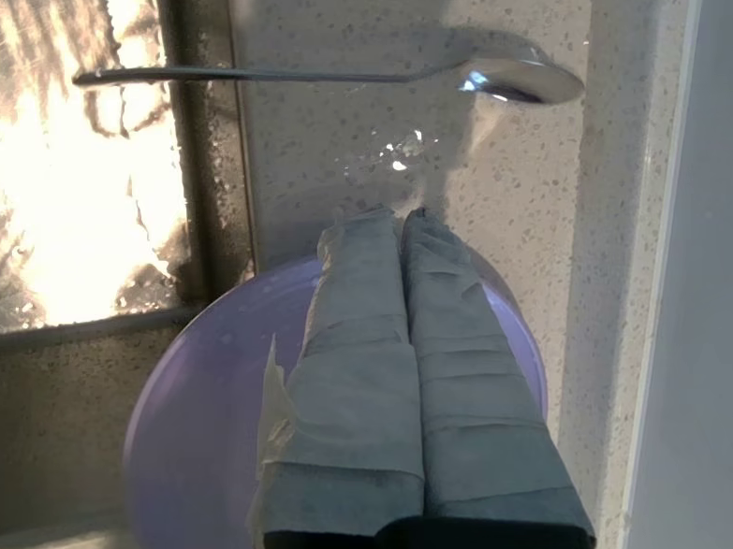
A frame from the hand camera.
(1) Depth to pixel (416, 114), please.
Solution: 267 mm.
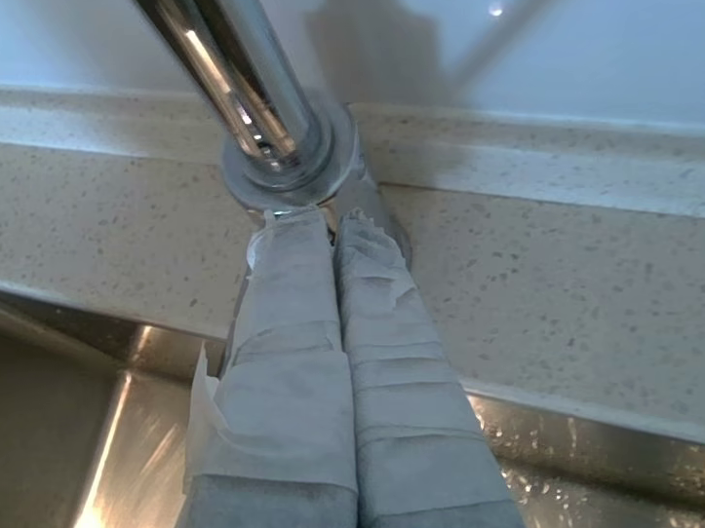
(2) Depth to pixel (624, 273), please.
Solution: 287 mm.
